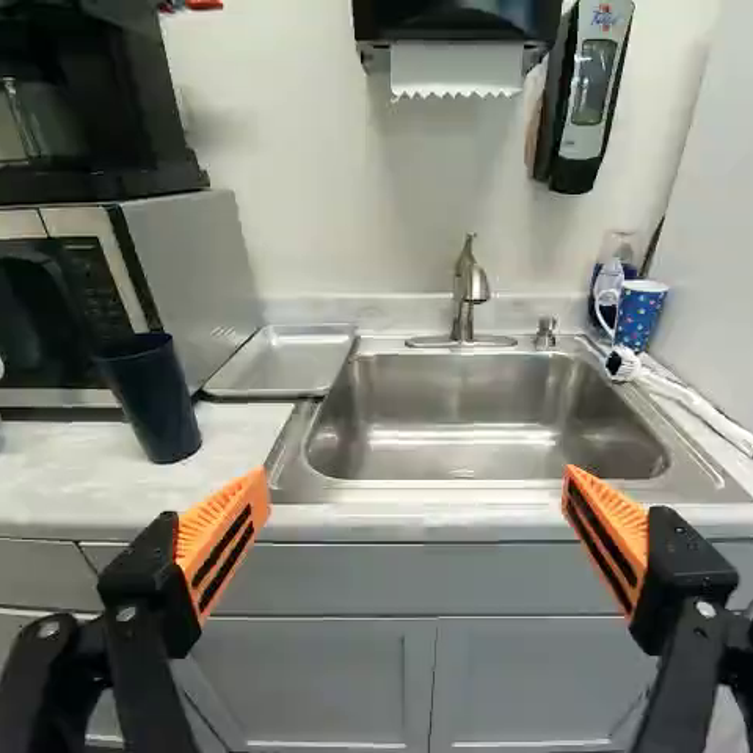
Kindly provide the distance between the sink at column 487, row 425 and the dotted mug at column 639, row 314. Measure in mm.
Roughly 370 mm.

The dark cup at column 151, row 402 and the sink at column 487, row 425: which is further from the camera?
Looks like the sink.

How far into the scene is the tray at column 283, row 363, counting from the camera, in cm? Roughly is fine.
About 74 cm.

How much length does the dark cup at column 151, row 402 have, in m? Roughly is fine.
I'd say 0.17 m.

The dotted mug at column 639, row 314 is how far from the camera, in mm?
712 mm or so.

